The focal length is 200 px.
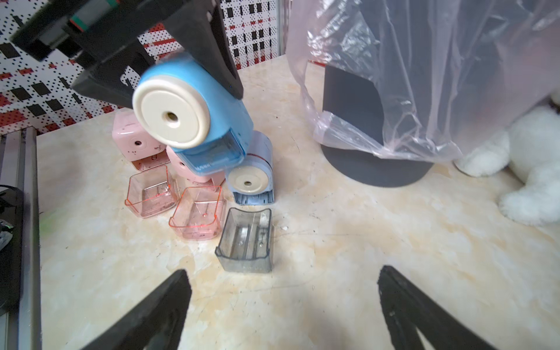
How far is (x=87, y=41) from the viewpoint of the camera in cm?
11.1

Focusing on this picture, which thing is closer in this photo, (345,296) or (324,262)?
(345,296)

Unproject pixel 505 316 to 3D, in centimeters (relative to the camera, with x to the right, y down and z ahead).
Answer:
(22.5, 13.6, 19.8)

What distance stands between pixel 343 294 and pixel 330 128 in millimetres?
181

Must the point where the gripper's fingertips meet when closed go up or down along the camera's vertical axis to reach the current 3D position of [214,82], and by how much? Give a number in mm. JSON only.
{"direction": "up", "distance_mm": 112}

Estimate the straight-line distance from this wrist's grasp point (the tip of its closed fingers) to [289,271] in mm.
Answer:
145

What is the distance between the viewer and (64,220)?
27.5 centimetres

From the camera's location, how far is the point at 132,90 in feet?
0.48

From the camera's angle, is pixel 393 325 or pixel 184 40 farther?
pixel 184 40

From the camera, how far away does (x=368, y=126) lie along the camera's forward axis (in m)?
0.23

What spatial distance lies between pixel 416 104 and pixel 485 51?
56mm

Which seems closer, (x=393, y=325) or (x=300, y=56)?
(x=393, y=325)

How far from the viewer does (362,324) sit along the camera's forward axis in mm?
194

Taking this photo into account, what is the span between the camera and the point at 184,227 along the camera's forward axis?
26.1cm

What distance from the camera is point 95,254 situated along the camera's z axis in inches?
9.54

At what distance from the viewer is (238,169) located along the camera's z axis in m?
0.22

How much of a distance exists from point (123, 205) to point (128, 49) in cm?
23.0

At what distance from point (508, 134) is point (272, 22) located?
2.327 ft

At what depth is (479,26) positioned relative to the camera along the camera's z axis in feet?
0.48

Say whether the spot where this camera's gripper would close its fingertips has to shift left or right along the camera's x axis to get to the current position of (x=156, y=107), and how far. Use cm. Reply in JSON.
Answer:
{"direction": "left", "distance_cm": 8.4}

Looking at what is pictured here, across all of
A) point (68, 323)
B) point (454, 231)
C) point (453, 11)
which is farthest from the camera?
point (454, 231)

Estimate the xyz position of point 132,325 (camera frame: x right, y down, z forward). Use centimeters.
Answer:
(-4.8, 4.5, 6.2)

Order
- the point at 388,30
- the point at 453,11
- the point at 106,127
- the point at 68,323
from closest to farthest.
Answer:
the point at 453,11, the point at 388,30, the point at 68,323, the point at 106,127

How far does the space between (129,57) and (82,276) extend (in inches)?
9.37

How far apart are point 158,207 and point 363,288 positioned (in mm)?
289

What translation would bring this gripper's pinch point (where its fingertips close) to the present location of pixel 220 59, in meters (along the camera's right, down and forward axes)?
(-0.044, -0.124, 0.041)

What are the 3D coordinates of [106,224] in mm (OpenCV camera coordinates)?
(-244, 67, 270)
